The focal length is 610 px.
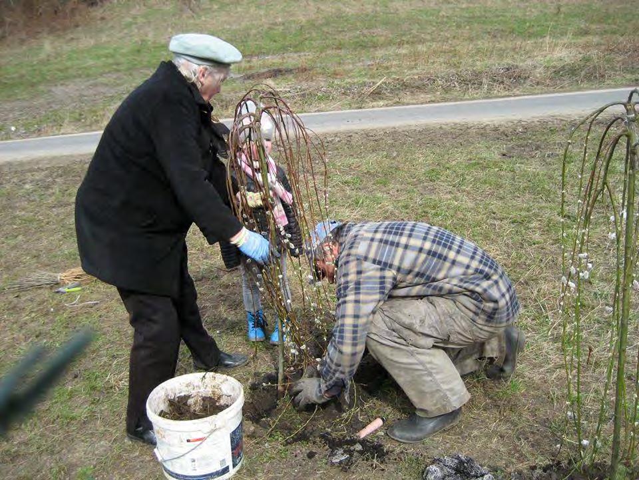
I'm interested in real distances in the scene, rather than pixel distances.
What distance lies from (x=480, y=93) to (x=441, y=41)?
5543 millimetres

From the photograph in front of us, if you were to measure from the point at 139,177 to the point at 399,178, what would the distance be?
4.06 metres

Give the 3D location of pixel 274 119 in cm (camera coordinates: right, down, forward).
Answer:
(-20, -55, 278)

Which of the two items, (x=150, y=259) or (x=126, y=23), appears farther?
(x=126, y=23)

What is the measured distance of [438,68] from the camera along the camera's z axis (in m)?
11.5

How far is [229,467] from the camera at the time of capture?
8.96 feet

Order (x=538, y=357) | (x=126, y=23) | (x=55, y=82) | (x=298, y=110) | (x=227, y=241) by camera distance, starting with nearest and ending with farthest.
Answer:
(x=227, y=241) < (x=538, y=357) < (x=298, y=110) < (x=55, y=82) < (x=126, y=23)

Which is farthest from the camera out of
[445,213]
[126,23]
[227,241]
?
[126,23]

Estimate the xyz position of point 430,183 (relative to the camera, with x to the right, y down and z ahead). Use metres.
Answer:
(1.13, -0.57, 6.24)

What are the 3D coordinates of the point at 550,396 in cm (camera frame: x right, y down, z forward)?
(121, 82, 322)

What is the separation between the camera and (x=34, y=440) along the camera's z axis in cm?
321

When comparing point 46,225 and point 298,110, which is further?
point 298,110

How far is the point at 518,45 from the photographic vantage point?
42.8 feet

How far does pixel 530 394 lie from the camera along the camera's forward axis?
3242 mm

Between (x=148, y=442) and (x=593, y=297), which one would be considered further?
(x=593, y=297)

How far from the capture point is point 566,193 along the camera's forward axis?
5750mm

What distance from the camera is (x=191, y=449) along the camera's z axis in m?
2.59

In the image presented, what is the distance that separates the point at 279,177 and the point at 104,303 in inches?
73.7

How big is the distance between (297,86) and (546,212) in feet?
23.5

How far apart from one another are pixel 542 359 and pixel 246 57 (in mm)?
14088

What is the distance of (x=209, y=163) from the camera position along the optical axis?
3.14m

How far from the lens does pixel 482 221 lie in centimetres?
530

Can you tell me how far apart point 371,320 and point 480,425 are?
0.82 metres
